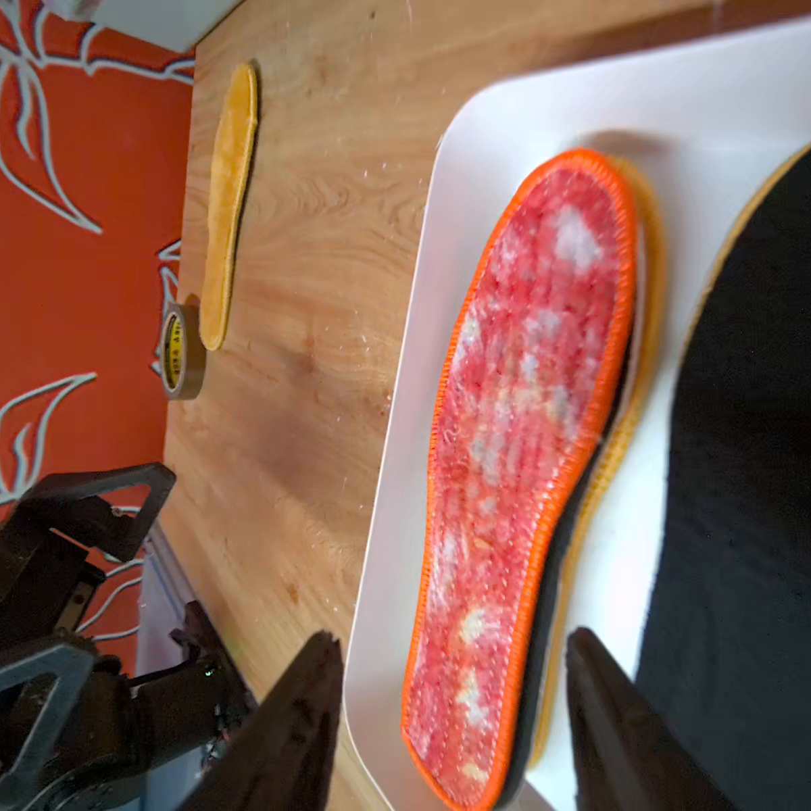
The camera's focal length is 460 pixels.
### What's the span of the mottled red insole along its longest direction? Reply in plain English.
Measured along its longest side, the mottled red insole is about 0.243 metres.

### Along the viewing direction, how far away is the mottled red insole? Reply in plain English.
Relative to the camera, the mottled red insole sits at a depth of 0.163 metres.

